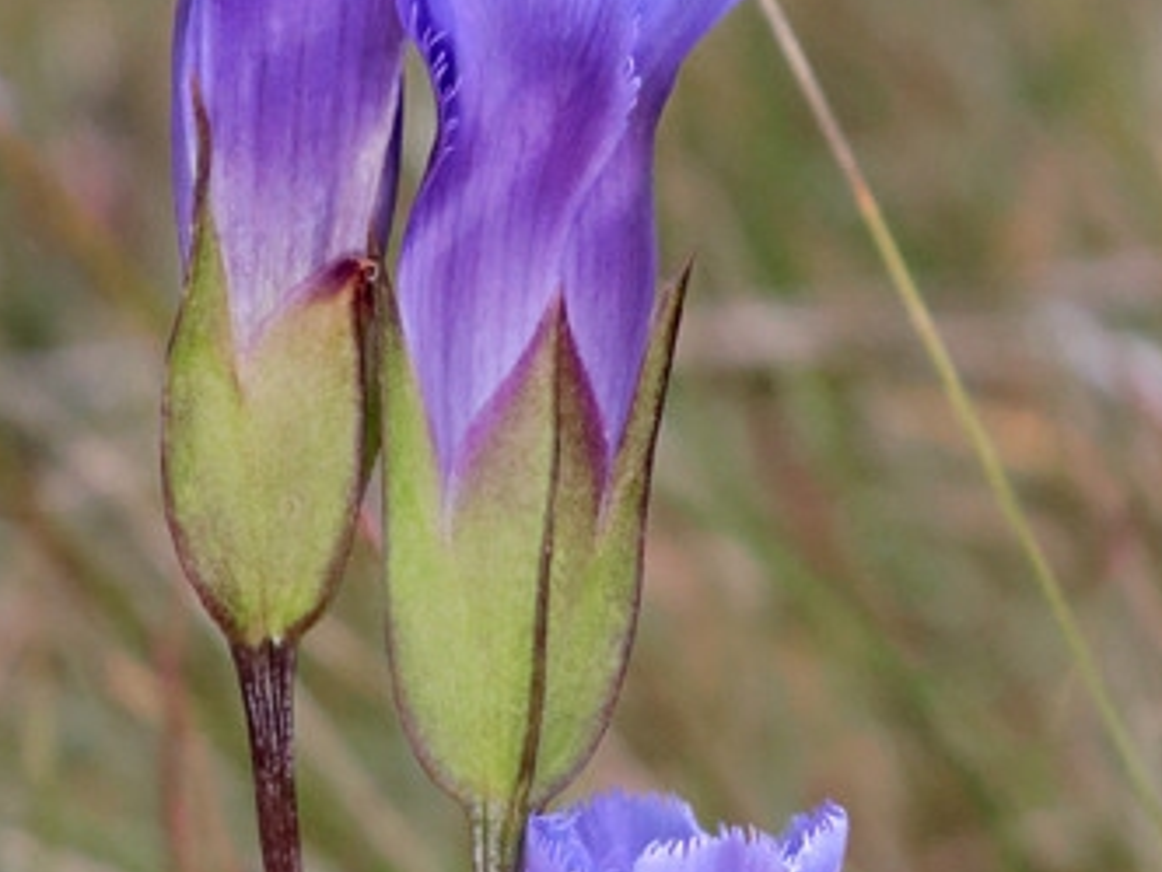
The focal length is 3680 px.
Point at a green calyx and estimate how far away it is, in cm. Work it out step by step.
Location: (516, 565)
Opposite edges: (488, 803), (558, 313)
Size in pixels = √((558 - 488)² + (803 - 313)²) = 495 px
Real size ≈ 2.2 cm
Distance from the camera = focal length · real size / size in pixels = 3680 · 2.2 / 495 = 16.4 cm
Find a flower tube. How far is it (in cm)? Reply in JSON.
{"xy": [278, 26], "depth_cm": 15.9}
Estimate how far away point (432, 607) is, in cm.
16.2
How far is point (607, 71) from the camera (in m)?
0.16
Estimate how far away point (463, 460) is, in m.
0.16
